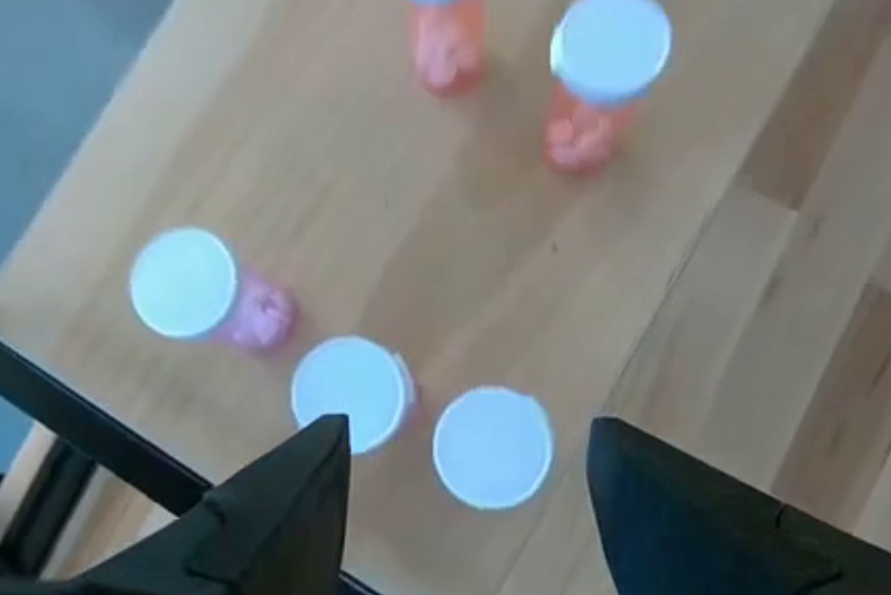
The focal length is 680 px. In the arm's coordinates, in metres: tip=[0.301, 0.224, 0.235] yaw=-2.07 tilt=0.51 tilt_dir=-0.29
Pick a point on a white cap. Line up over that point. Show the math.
White cap: pixel (492, 429)
Where the gripper would land: (488, 445)
Error right in the picture ≈ 0.000 m
Error up in the picture ≈ 0.004 m
Picture right, in the arm's axes = (cos(yaw), sin(yaw)) = (cos(-2.07), sin(-2.07)) = (-0.479, -0.878)
Picture up, in the arm's axes = (-sin(yaw), cos(yaw)) = (0.878, -0.479)
Move = error right × picture right + error up × picture up = 0.000 × (-0.479, -0.878) + 0.004 × (0.878, -0.479) = (0.004, -0.002) m
Goal = tip + move = (0.301, 0.224) + (0.004, -0.002) = (0.305, 0.222) m
Length of the move = √(0.004² + (-0.002)²) = 0.004 m
Lined up before moving (within 0.02 m)? 0.004 < 0.02, so yes
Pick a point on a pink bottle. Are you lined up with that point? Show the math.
Pink bottle: pixel (202, 297)
Where the gripper would land: (488, 445)
Error right in the picture ≈ -0.066 m
Error up in the picture ≈ 0.033 m
Picture right, in the arm's axes = (cos(yaw), sin(yaw)) = (cos(-2.07), sin(-2.07)) = (-0.479, -0.878)
Picture up, in the arm's axes = (-sin(yaw), cos(yaw)) = (0.878, -0.479)
Move = error right × picture right + error up × picture up = -0.066 × (-0.479, -0.878) + 0.033 × (0.878, -0.479) = (0.061, 0.042) m
Goal = tip + move = (0.301, 0.224) + (0.061, 0.042) = (0.362, 0.266) m
Length of the move = √(0.061² + 0.042²) = 0.074 m
Lined up (within 0.02 m)? 0.074 ≥ 0.02, so no
